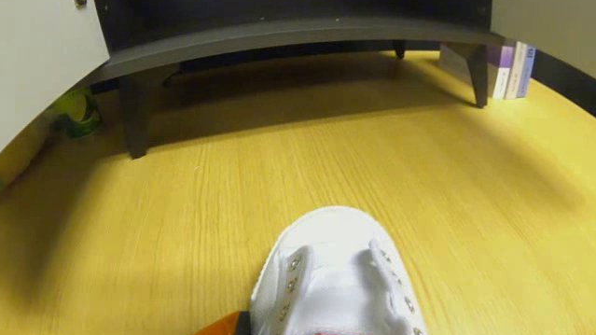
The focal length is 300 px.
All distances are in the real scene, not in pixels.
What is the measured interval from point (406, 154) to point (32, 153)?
20.24 inches

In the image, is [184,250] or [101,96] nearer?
[184,250]

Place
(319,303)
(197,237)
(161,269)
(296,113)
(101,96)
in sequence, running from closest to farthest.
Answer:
(319,303)
(161,269)
(197,237)
(296,113)
(101,96)

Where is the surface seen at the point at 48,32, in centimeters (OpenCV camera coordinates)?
(-17.8, -11.8, 13.9)

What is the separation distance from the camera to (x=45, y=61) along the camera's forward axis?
14.1 centimetres

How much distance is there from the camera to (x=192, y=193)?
0.267 m

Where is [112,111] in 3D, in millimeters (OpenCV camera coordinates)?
(-320, -116, 440)

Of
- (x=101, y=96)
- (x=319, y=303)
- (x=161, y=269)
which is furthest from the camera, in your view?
(x=101, y=96)

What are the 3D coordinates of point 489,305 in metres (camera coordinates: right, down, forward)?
(0.138, 0.106, 0.156)

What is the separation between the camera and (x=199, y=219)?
24.1 cm

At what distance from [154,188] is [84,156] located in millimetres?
165

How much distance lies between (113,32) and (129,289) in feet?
1.034

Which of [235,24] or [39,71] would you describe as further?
[235,24]

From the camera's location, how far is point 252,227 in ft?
0.763

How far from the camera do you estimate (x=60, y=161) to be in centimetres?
32.9

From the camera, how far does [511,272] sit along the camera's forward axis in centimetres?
17.3

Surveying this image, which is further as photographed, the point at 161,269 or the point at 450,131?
the point at 450,131

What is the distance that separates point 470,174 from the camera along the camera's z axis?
26.4 centimetres

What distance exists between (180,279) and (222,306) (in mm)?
42

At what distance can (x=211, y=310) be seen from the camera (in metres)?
0.173

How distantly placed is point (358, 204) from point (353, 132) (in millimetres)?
119

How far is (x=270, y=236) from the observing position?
224 millimetres

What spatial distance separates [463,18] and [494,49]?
7.5 cm
